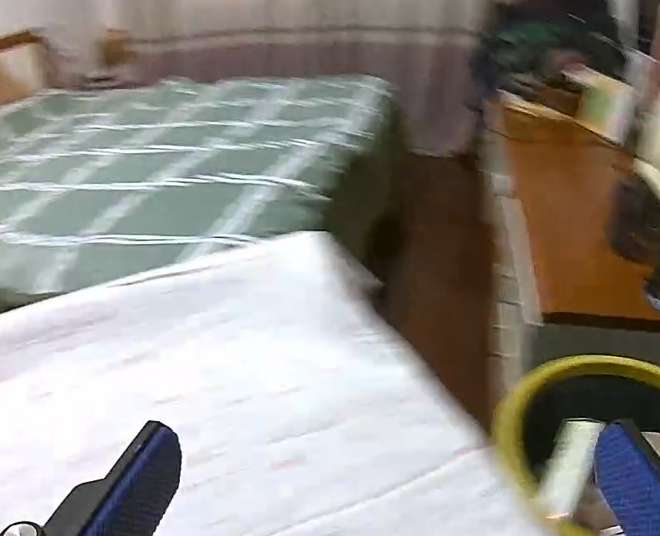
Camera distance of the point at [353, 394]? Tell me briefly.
Somewhere near 1.2 feet.

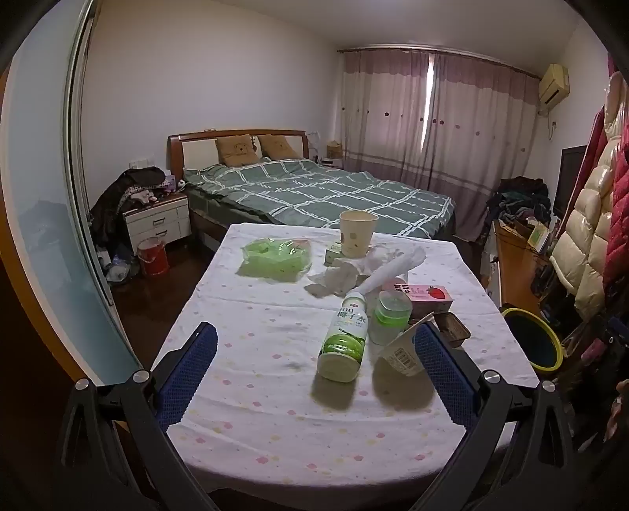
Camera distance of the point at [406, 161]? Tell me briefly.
Somewhere near 9.7 feet.

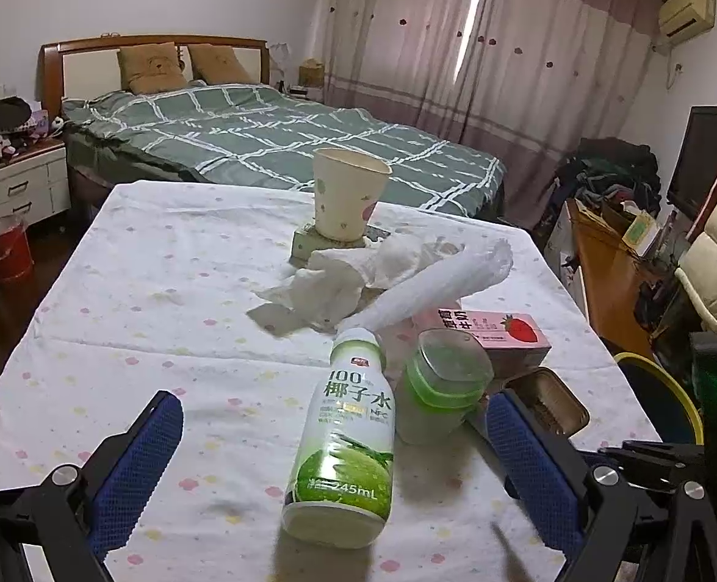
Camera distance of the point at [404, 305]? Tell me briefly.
Somewhere near 0.9 feet.

